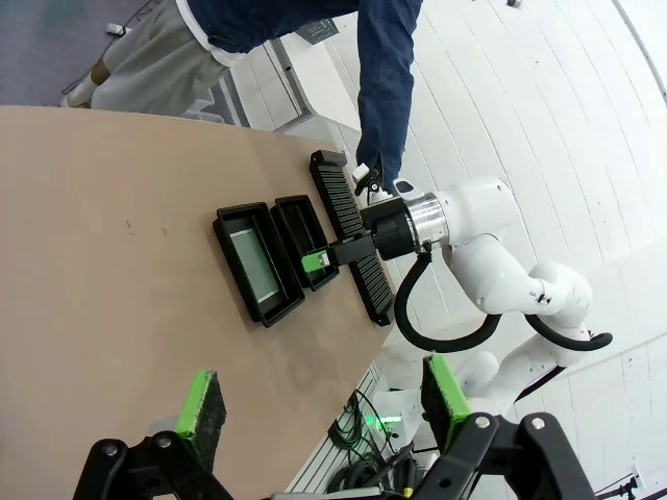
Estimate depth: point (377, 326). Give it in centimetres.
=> 98.0cm
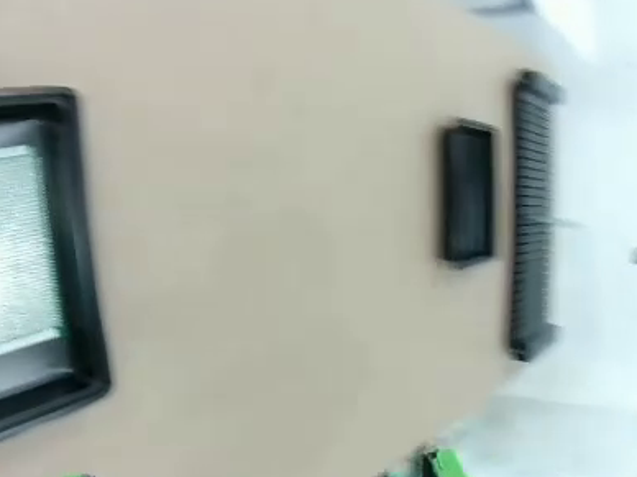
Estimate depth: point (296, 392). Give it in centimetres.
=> 52.8cm
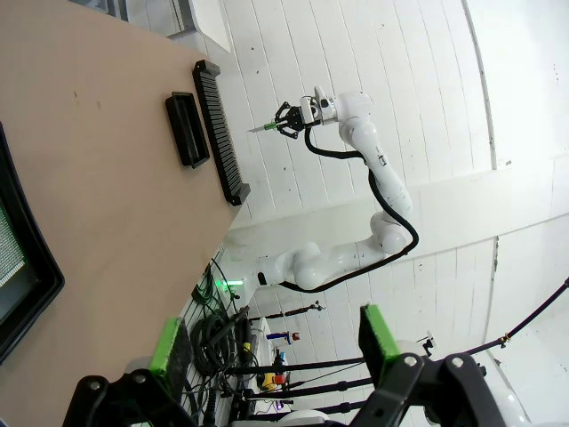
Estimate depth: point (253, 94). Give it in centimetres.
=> 212.2cm
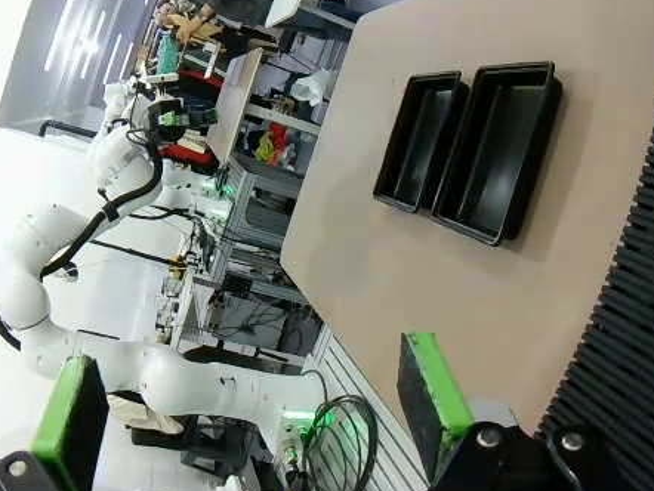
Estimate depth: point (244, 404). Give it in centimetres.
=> 105.3cm
